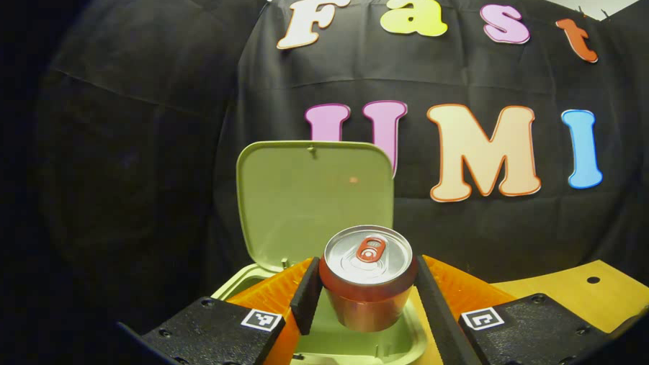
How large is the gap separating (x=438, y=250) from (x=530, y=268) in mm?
367

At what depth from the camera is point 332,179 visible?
26.9 cm

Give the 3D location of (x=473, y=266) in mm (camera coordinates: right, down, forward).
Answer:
(433, 314, 555)

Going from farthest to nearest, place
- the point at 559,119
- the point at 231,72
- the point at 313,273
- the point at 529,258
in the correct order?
the point at 231,72 > the point at 529,258 > the point at 559,119 > the point at 313,273

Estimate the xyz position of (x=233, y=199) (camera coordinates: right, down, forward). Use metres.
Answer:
(-0.334, 0.074, 0.789)

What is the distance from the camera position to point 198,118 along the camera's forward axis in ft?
2.067

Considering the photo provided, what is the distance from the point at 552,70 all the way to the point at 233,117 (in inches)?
45.15

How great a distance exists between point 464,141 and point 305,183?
0.487 metres

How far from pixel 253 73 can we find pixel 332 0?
1.468 feet

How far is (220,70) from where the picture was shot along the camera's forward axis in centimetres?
65.4

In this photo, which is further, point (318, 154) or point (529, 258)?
point (529, 258)

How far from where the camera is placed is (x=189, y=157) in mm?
633

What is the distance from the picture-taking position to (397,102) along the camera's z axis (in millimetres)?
582

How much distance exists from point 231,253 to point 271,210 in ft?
2.265

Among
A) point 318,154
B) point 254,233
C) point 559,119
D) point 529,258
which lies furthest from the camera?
point 529,258

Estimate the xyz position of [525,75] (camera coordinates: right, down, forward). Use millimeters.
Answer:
(602, -362, 426)

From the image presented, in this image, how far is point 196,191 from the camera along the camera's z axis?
0.685 meters

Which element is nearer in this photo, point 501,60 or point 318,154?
point 318,154

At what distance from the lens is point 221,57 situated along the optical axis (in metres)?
0.633

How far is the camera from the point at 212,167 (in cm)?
74.4

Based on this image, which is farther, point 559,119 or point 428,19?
point 428,19

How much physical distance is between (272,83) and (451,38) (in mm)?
630

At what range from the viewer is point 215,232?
800mm
